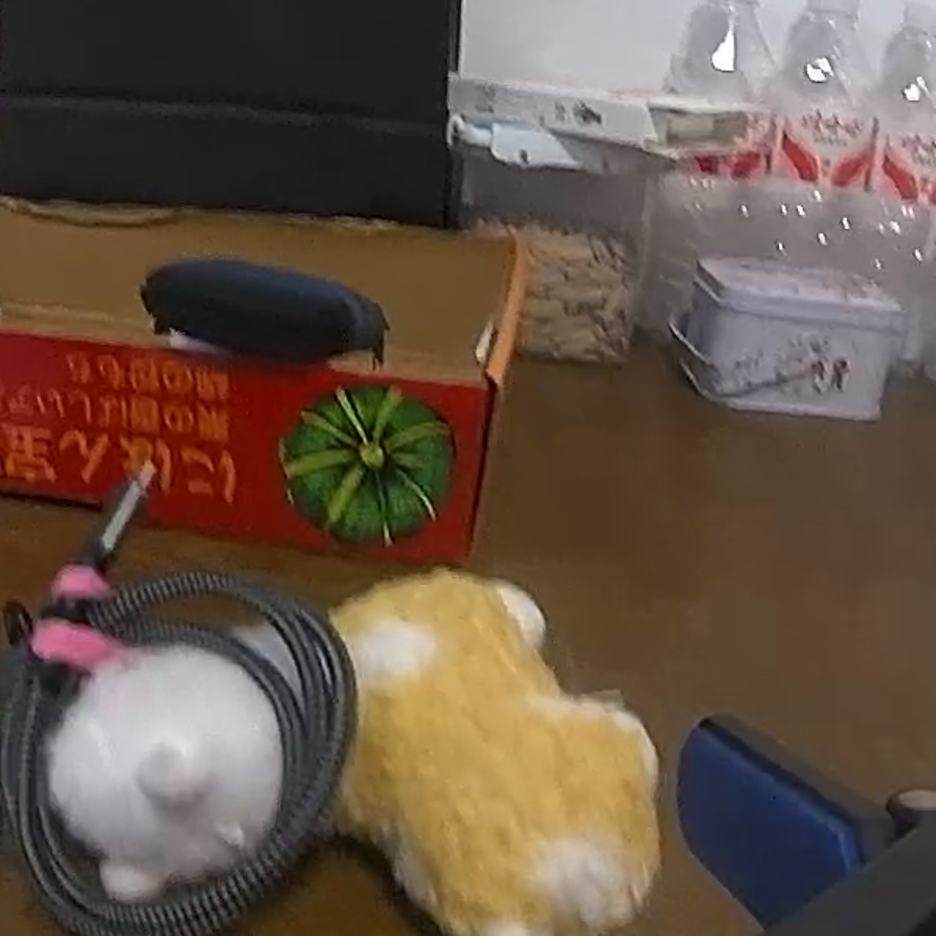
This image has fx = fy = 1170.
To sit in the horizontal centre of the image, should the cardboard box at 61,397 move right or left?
Right
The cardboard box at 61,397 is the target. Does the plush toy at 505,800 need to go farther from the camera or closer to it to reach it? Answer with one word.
Farther
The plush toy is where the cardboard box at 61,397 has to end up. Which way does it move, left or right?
Right
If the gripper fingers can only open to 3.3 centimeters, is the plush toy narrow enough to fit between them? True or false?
False
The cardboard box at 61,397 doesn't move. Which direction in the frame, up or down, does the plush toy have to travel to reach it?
Up
